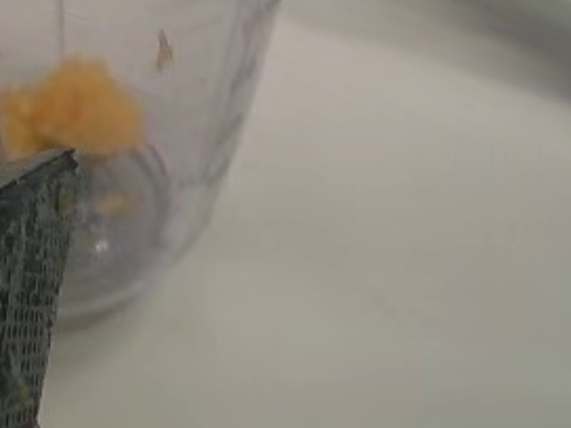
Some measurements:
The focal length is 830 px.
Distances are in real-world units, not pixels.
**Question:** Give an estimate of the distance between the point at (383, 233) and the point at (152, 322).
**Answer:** Roughly 9 cm.

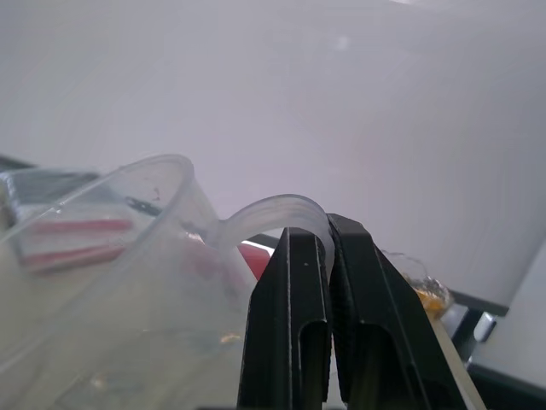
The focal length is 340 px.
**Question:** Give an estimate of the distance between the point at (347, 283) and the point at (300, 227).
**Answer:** Roughly 2 cm.

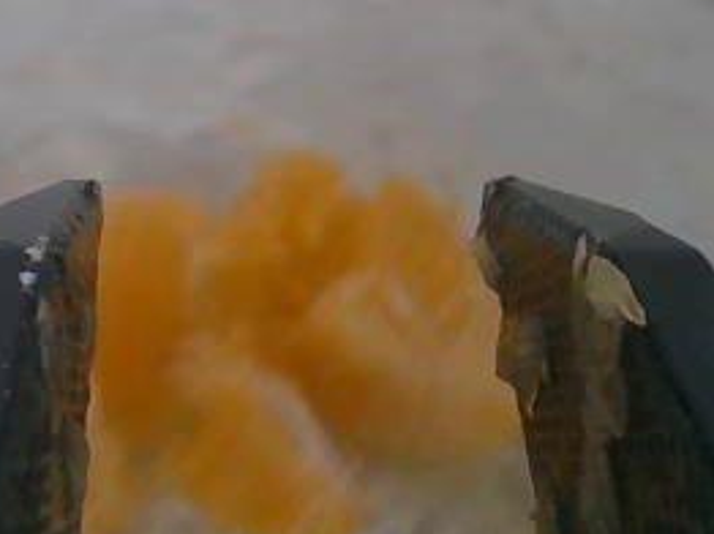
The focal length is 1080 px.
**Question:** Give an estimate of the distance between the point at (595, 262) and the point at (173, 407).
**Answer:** Roughly 8 cm.

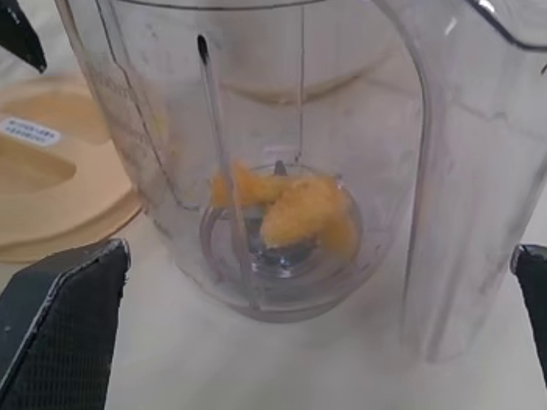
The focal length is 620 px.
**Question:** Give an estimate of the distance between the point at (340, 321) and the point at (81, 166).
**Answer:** Roughly 16 cm.

